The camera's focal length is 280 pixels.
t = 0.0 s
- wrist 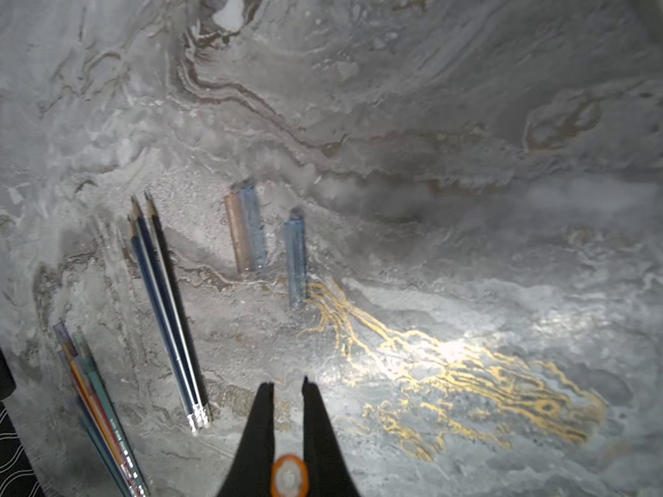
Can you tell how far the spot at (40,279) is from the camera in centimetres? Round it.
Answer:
About 30 cm
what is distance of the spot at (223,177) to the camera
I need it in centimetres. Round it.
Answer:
About 17 cm
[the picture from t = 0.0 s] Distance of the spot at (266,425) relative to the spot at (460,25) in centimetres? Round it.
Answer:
About 15 cm
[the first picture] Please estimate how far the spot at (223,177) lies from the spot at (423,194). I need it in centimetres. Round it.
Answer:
About 12 cm
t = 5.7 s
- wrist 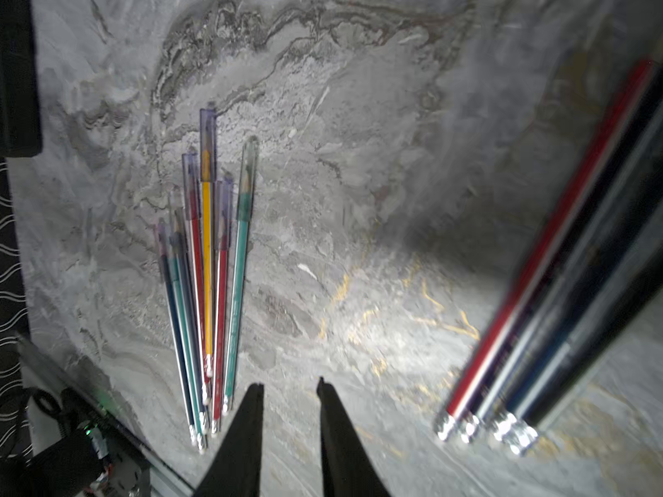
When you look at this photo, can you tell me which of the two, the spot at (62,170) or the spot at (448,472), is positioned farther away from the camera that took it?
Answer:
The spot at (62,170)
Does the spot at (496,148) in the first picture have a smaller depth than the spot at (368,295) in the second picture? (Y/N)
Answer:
Y
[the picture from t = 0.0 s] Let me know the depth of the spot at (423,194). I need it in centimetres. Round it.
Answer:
About 13 cm
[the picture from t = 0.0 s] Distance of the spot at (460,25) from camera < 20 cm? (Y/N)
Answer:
Y
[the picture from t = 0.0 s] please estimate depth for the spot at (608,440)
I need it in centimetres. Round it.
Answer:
About 13 cm
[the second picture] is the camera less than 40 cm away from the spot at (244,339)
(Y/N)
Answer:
Y
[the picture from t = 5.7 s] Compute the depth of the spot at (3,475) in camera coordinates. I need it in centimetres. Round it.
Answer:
About 24 cm
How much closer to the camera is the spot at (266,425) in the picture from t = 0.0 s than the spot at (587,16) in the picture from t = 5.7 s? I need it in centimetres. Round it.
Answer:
4 cm
